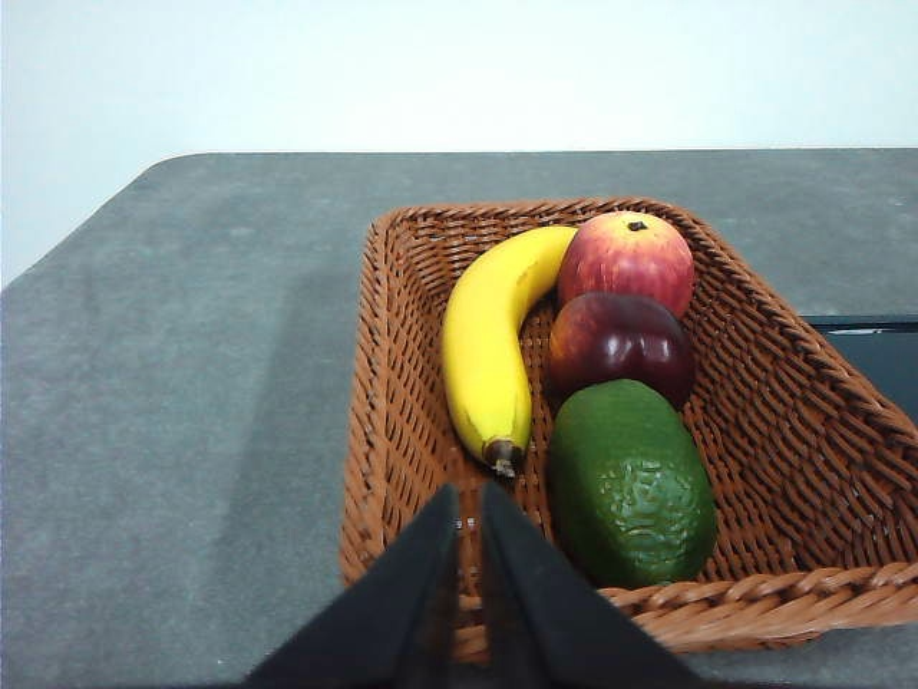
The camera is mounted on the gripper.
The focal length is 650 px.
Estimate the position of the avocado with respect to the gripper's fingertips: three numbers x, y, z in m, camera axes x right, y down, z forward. (0.052, 0.017, 0.091)
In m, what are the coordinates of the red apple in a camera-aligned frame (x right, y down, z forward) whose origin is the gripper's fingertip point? (0.076, -0.072, 0.190)
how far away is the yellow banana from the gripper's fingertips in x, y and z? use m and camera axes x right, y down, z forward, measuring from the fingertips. (0.007, -0.026, 0.161)
